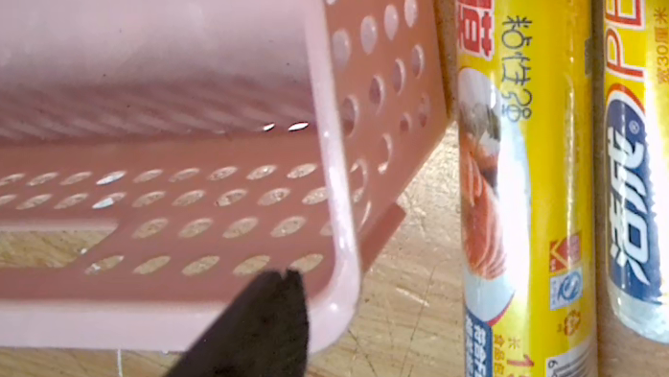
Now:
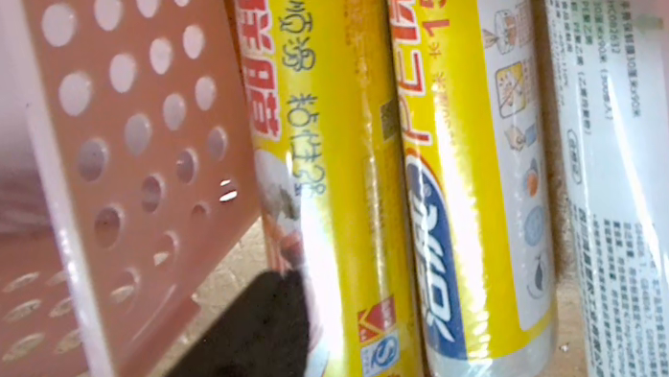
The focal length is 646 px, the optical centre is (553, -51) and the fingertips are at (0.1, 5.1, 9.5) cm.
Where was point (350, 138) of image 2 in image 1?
[554, 68]
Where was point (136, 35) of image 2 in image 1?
out of view
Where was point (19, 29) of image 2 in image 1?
out of view
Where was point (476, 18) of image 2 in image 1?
out of view
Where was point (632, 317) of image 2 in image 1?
out of view
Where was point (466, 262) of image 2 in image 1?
[667, 206]
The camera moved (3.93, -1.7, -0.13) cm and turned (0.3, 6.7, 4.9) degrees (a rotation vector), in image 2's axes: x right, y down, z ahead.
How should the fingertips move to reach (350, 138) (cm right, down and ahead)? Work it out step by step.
Match in image 1: (554, 68)
Lens distortion: small
With the camera's turn undone = (554, 68) rotated by (-0.3, -6.7, -4.9) degrees = (489, 75)
Disparity in x = 489 - 350 = 139 px
Pixels from centre = 489 - 553 = -64 px
Depth = (focal length * move right - pixels from centre * move ahead) / disparity = (646 * 3.93 - (-64) * (-0.13)) / 139 = (2538.78 - 8.32) / 139 = 2530.46 / 139 = 18.2 cm
Right of the camera ~ -5.7 cm
Down from the camera ~ 5.0 cm
From the fingertips = (right, down, depth) - fingertips = (-5.7, 5.0, 18.2) - (0.1, 5.1, 9.5) = (-5.8, -0.1, 8.7) cm
Between the fingers? no
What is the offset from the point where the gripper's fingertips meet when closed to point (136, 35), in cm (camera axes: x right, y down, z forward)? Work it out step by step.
Match in image 1: out of view, so can't triangulate
Depth by eye ~ 17.1 cm
Right of the camera ~ -11.0 cm
Down from the camera ~ 2.1 cm
From the fingertips = (right, down, depth) - fingertips = (-11.0, 2.1, 17.1) - (0.1, 5.1, 9.5) = (-11.1, -3.0, 7.6) cm
Between the fingers? no
